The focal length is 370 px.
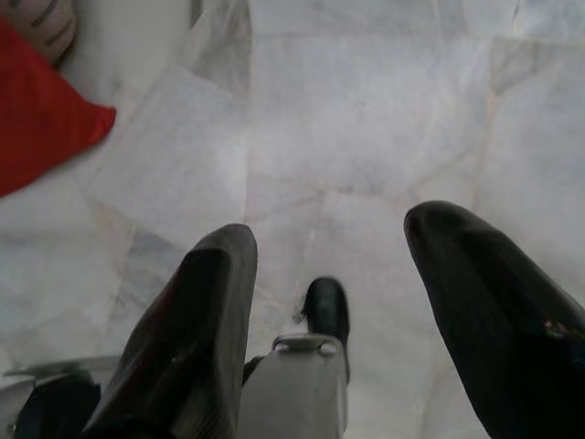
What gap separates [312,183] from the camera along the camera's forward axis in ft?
2.106

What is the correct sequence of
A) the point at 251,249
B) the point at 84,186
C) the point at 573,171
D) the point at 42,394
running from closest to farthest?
the point at 251,249 → the point at 42,394 → the point at 573,171 → the point at 84,186

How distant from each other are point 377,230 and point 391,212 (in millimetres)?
39

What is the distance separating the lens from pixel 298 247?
649 millimetres

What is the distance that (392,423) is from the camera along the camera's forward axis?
2.055 feet

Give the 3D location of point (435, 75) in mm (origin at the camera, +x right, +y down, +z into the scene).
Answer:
(243, -240, 621)

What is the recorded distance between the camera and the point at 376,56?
24.88 inches

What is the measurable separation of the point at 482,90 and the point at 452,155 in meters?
0.120

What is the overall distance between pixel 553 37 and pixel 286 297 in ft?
2.051

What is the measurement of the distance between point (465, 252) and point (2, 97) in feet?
2.226

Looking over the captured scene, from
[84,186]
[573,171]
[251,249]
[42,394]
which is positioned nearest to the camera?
[251,249]

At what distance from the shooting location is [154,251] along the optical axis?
68.6cm

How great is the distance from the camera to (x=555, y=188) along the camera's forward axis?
1.972 ft

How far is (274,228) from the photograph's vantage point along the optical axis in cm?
65.1

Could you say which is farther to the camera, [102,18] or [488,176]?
[102,18]

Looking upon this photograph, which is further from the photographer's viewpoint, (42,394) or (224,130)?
(224,130)

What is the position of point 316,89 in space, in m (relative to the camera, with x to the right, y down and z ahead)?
(0.043, -0.223, 0.643)

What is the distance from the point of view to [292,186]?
2.122ft

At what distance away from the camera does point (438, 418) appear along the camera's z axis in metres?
0.615

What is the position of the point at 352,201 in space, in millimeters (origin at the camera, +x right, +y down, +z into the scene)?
(103, -26, 633)

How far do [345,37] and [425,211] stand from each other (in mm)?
633

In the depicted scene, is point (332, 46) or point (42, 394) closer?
point (42, 394)

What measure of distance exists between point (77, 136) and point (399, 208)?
580 mm
